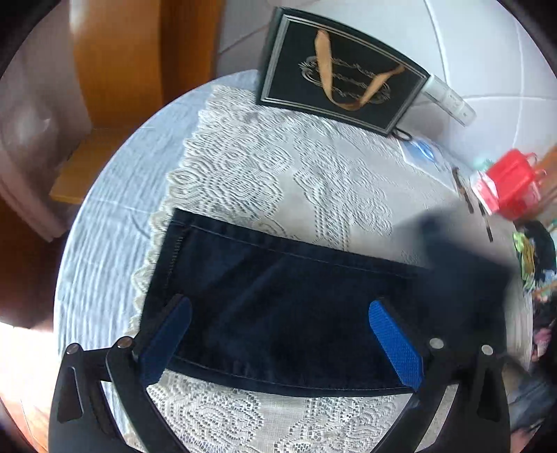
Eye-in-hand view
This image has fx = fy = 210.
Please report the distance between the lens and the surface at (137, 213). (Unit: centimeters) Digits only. 20.0
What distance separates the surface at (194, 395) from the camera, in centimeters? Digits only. 14.0
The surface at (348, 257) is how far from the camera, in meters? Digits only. 0.225
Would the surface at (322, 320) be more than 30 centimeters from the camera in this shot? Nope.
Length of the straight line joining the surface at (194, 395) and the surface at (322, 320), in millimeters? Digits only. 143
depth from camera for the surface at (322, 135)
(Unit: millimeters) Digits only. 313
